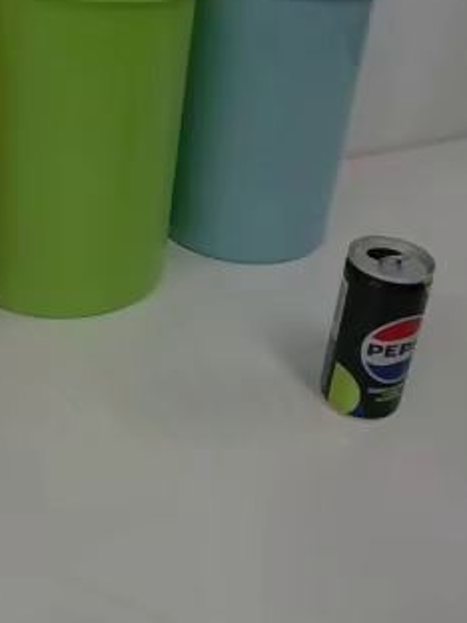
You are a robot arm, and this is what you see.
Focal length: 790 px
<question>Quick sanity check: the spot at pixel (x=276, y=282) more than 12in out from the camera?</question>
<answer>yes</answer>
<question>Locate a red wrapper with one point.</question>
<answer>I'd need a view that shows the red wrapper, and this one doesn't.</answer>
